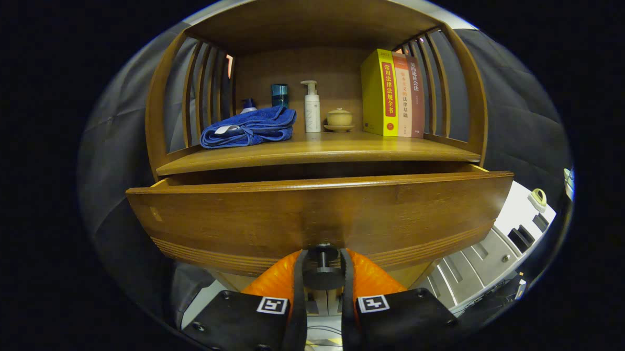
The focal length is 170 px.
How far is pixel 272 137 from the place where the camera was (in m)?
0.301

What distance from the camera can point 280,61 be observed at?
0.436 meters

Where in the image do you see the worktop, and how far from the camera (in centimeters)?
(320, 148), 21.1 centimeters

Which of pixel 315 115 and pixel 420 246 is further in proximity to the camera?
pixel 315 115

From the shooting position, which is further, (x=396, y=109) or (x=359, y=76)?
(x=359, y=76)

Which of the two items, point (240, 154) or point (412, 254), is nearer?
point (412, 254)

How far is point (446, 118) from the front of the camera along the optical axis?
264 millimetres

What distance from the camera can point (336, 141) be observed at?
26.3 centimetres

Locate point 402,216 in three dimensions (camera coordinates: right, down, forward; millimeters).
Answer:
(76, 39, 128)

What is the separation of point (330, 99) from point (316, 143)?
1.061 feet

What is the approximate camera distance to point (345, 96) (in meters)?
0.484

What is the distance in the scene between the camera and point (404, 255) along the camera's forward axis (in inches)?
5.72

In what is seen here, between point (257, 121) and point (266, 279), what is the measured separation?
0.295 meters

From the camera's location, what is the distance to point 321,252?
13.0 centimetres

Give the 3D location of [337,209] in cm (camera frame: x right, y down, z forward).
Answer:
(1.9, 2.8, 12.3)

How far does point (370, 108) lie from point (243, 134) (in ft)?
1.102

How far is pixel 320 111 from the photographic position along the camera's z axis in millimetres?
504

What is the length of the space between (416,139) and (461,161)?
142 millimetres
